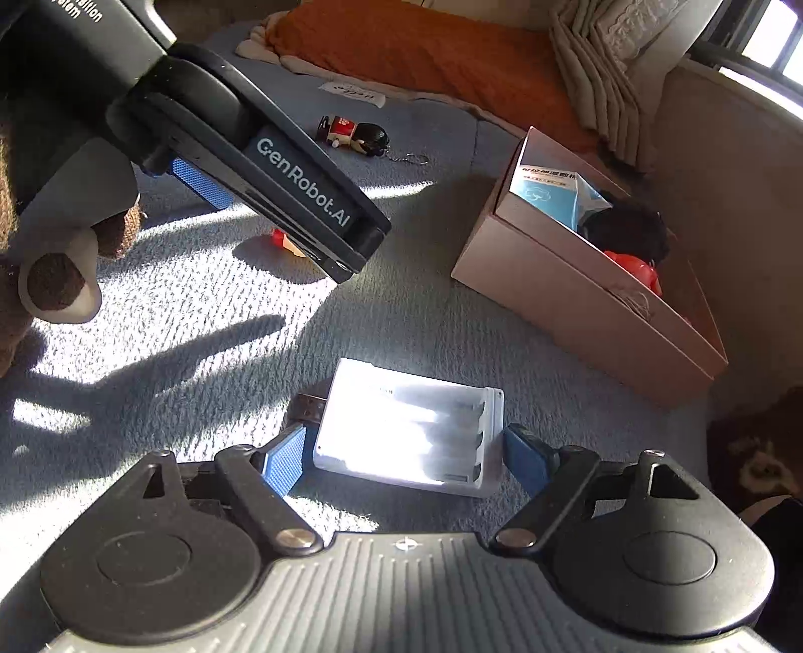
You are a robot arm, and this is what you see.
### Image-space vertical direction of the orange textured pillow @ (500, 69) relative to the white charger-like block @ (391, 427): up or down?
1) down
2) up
2)

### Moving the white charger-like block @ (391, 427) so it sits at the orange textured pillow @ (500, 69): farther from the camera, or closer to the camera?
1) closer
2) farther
2)

